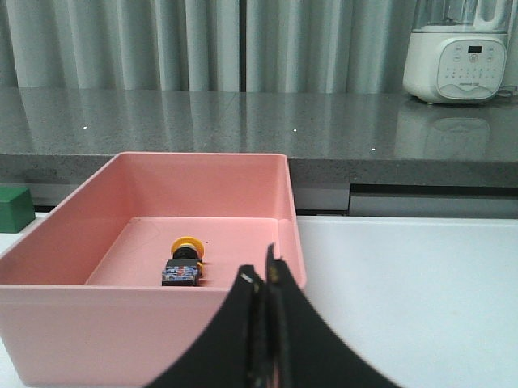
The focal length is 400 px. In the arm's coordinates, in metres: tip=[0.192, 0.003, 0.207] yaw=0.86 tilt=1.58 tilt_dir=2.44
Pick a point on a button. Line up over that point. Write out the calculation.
Button: pixel (184, 262)
Where the gripper would land: below the image
Gap right in the image ≈ -0.088 m
Gap up in the image ≈ 0.277 m
Image right, in the arm's axes = (cos(yaw), sin(yaw)) = (cos(0.86), sin(0.86)) = (0.652, 0.758)
Image up, in the arm's axes = (-sin(yaw), cos(yaw)) = (-0.758, 0.652)
Move = gap right * image right + gap up * image up = -0.088 * (0.652, 0.758) + 0.277 * (-0.758, 0.652) = (-0.267, 0.114) m
Target = tip + move = (0.192, 0.003) + (-0.267, 0.114) = (-0.075, 0.117) m
Length of the move = sqrt((-0.267)^2 + 0.114^2) = 0.290 m
Lined up before the move (within 0.02 m)? 0.290 >= 0.02, so no
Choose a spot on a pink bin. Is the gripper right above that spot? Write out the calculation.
Pink bin: pixel (146, 316)
Where the gripper would land: below the image
Gap right in the image ≈ -0.088 m
Gap up in the image ≈ 0.142 m
Image right, in the arm's axes = (cos(yaw), sin(yaw)) = (cos(0.86), sin(0.86)) = (0.652, 0.758)
Image up, in the arm's axes = (-sin(yaw), cos(yaw)) = (-0.758, 0.652)
Move = gap right * image right + gap up * image up = -0.088 * (0.652, 0.758) + 0.142 * (-0.758, 0.652) = (-0.165, 0.026) m
Target = tip + move = (0.192, 0.003) + (-0.165, 0.026) = (0.027, 0.029) m
Length of the move = sqrt((-0.165)^2 + 0.026^2) = 0.167 m
Lined up (within 0.02 m)? 0.167 >= 0.02, so no
